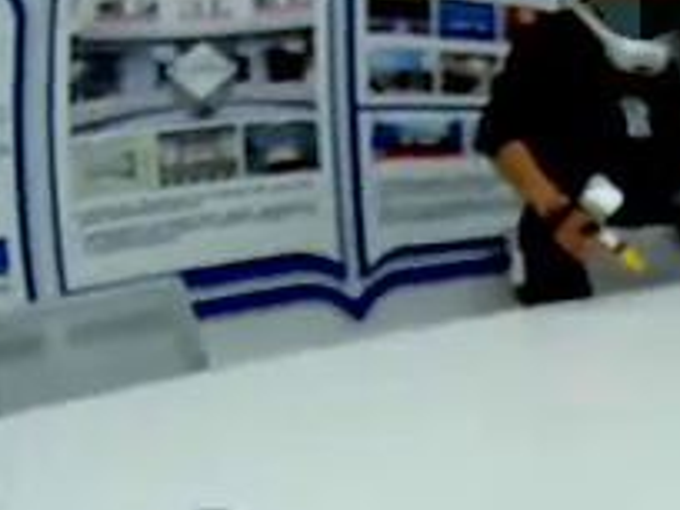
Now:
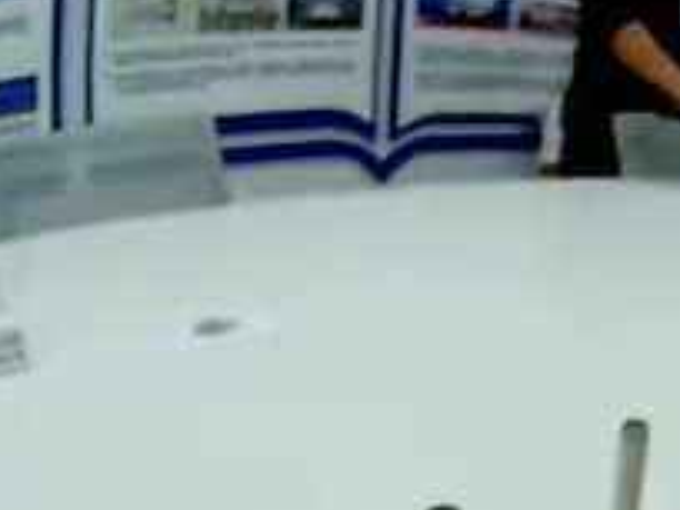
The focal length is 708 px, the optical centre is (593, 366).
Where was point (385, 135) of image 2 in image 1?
[355, 273]
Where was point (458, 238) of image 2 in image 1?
[437, 390]
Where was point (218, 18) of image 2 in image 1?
[178, 170]
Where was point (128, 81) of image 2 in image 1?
[96, 240]
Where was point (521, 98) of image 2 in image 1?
[485, 221]
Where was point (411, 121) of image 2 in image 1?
[380, 257]
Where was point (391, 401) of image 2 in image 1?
out of view
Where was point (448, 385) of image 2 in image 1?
out of view
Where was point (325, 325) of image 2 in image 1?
[315, 507]
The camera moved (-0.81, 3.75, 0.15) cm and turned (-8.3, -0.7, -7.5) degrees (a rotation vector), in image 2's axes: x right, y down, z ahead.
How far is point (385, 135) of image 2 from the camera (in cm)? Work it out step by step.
In image 1: (355, 273)
Lens distortion: too large to triangulate
Depth ≈ 222.4 cm
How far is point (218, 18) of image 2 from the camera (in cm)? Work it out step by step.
In image 1: (178, 170)
Lens distortion: too large to triangulate
Depth ≈ 171.8 cm
